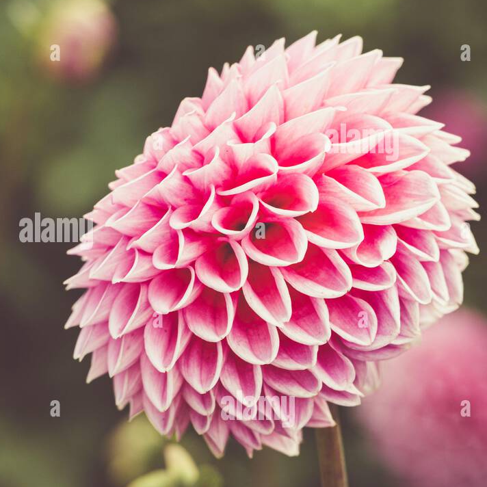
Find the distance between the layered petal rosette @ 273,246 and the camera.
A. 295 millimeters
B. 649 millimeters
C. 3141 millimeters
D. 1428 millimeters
A. 295 millimeters
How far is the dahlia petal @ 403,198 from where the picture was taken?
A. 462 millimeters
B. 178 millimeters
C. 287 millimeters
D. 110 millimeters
C. 287 millimeters
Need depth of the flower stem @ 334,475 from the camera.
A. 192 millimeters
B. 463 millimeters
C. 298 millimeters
C. 298 millimeters
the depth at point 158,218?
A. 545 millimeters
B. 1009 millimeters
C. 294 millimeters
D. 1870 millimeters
C. 294 millimeters
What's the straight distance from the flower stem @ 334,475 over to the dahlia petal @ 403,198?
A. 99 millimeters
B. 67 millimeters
B. 67 millimeters
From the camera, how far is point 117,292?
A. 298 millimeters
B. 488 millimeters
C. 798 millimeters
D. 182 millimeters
A. 298 millimeters
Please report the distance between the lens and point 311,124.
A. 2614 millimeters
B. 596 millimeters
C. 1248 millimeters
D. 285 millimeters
D. 285 millimeters
